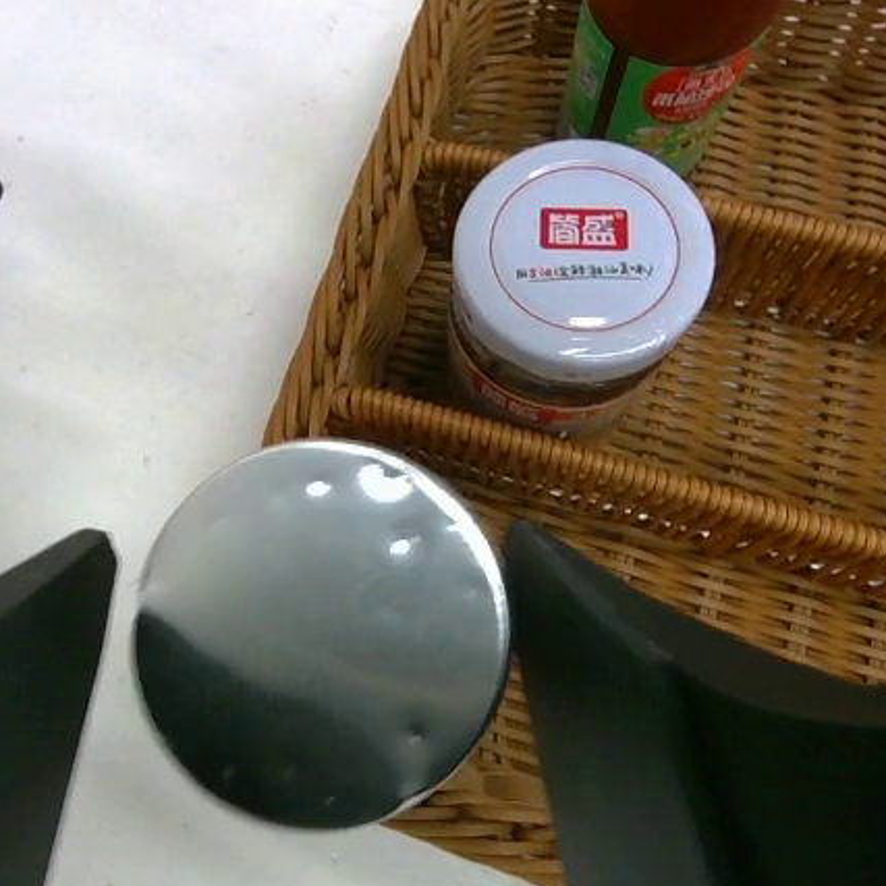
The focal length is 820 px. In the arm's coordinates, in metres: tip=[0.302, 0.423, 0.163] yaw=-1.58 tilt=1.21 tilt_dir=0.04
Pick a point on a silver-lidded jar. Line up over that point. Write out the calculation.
Silver-lidded jar: at (322, 631)
Spot straight below the gripper: (306, 544)
Error right in the image ≈ 0.009 m
Error up in the image ≈ -0.020 m
Image right, in the arm's axes = (cos(yaw), sin(yaw)) = (cos(-1.58), sin(-1.58)) = (-0.009, -1.000)
Image up, in the arm's axes = (-sin(yaw), cos(yaw)) = (1.000, -0.009)
Move = error right × image right + error up × image up = 0.009 × (-0.009, -1.000) + (-0.020) × (1.000, -0.009) = (-0.020, -0.009) m
New position = tip + move = (0.302, 0.423) + (-0.020, -0.009) = (0.282, 0.414) m
Distance to move = √((-0.020)² + (-0.009)²) = 0.022 m
Already lined up (within 0.02 m)? 0.022 ≥ 0.02, so no
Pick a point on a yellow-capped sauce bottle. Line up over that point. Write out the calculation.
Yellow-capped sauce bottle: at (673, 25)
Spot straight below the gripper: (306, 544)
Error right in the image ≈ 0.092 m
Error up in the image ≈ 0.138 m
Image right, in the arm's axes = (cos(yaw), sin(yaw)) = (cos(-1.58), sin(-1.58)) = (-0.009, -1.000)
Image up, in the arm's axes = (-sin(yaw), cos(yaw)) = (1.000, -0.009)
Move = error right × image right + error up × image up = 0.092 × (-0.009, -1.000) + 0.138 × (1.000, -0.009) = (0.137, -0.093) m
New position = tip + move = (0.302, 0.423) + (0.137, -0.093) = (0.439, 0.330) m
Distance to move = √(0.137² + (-0.093)²) = 0.166 m
Already lined up (within 0.02 m)? 0.166 ≥ 0.02, so no
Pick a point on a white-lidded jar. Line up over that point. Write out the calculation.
White-lidded jar: at (579, 266)
Spot straight below the gripper: (306, 544)
Error right in the image ≈ 0.060 m
Error up in the image ≈ 0.071 m
Image right, in the arm's axes = (cos(yaw), sin(yaw)) = (cos(-1.58), sin(-1.58)) = (-0.009, -1.000)
Image up, in the arm's axes = (-sin(yaw), cos(yaw)) = (1.000, -0.009)
Move = error right × image right + error up × image up = 0.060 × (-0.009, -1.000) + 0.071 × (1.000, -0.009) = (0.070, -0.061) m
New position = tip + move = (0.302, 0.423) + (0.070, -0.061) = (0.372, 0.362) m
Distance to move = √(0.070² + (-0.061)²) = 0.093 m
Already lined up (within 0.02 m)? 0.093 ≥ 0.02, so no
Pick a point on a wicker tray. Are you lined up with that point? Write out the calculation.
Wicker tray: at (828, 453)
Spot straight below the gripper: (306, 544)
Error right in the image ≈ 0.151 m
Error up in the image ≈ 0.049 m
Image right, in the arm's axes = (cos(yaw), sin(yaw)) = (cos(-1.58), sin(-1.58)) = (-0.009, -1.000)
Image up, in the arm's axes = (-sin(yaw), cos(yaw)) = (1.000, -0.009)
Move = error right × image right + error up × image up = 0.151 × (-0.009, -1.000) + 0.049 × (1.000, -0.009) = (0.048, -0.151) m
New position = tip + move = (0.302, 0.423) + (0.048, -0.151) = (0.350, 0.272) m
Distance to move = √(0.048² + (-0.151)²) = 0.158 m
Lined up (within 0.02 m)? 0.158 ≥ 0.02, so no
